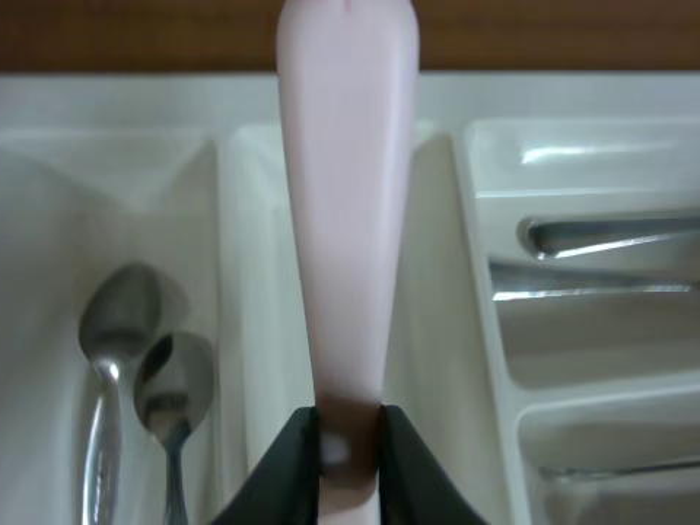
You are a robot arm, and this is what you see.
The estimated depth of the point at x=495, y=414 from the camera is 14.6 centimetres.
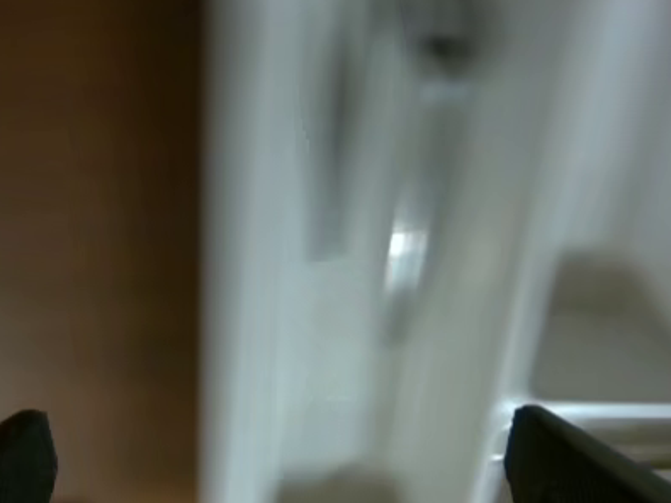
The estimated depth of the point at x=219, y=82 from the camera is 18.1 centimetres.
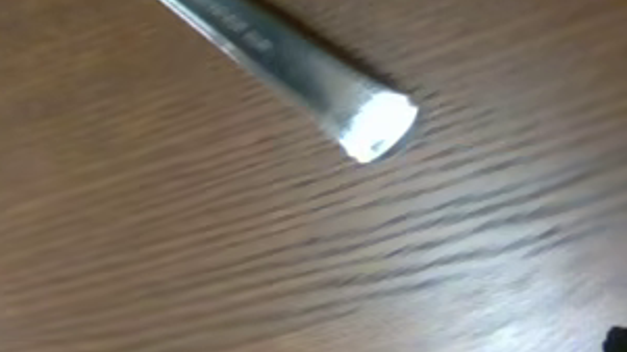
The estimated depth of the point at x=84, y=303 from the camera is 19.2 centimetres.
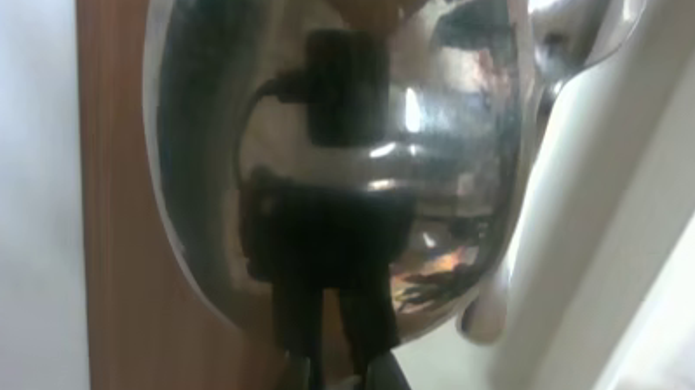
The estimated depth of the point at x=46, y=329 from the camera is 36.9 centimetres.
